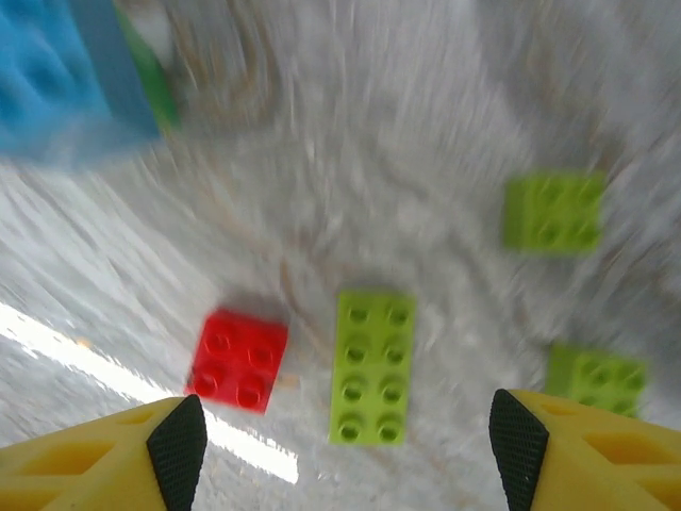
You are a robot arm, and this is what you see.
How far off is the small red square plastic brick at [237, 360] from whoever took this picture? Roughly is fine.
155 mm
Report the depth value at the long yellow-green eight-stud plastic brick at [372, 368]. Roughly is fine.
169 mm
Looking at the picture, what's the actual width of the long yellow-green eight-stud plastic brick at [372, 368]? Roughly is fine.
31 mm
is the small red square plastic brick at [237, 360] thinner than 70 mm across
Reply YES or NO.
YES
Quick check: how far is the long yellow-green eight-stud plastic brick at [372, 368] from the small red square plastic brick at [237, 360]? Roughly is fine.
54 mm
